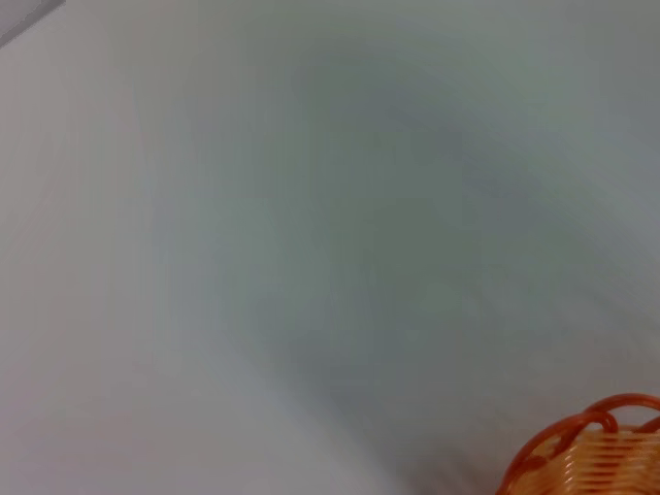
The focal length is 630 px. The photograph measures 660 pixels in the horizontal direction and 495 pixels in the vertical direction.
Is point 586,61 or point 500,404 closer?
point 500,404

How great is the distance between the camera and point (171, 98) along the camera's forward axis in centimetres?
28.3

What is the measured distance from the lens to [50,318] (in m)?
0.24

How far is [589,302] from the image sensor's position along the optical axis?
0.837 ft

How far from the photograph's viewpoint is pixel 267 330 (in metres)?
0.25

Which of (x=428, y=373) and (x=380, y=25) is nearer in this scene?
(x=428, y=373)

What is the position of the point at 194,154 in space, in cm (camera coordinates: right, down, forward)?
(-5.6, -4.2, 27.3)

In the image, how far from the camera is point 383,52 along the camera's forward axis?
0.30m

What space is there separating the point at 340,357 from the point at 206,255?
6.8 centimetres

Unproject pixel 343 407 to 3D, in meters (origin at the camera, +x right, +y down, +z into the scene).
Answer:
(0.008, 0.059, 0.236)

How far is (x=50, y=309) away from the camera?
0.25 metres

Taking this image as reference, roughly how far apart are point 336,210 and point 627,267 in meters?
0.12

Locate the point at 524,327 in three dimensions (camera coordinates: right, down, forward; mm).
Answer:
(80, 31, 250)

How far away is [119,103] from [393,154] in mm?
124

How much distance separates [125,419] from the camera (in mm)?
232

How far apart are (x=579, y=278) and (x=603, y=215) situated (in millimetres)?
33

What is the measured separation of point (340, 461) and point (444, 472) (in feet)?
0.12

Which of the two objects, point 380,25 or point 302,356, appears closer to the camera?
point 302,356

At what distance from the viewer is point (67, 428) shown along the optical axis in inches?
9.05

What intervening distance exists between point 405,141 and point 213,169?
8.5cm

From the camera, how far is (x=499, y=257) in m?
0.26
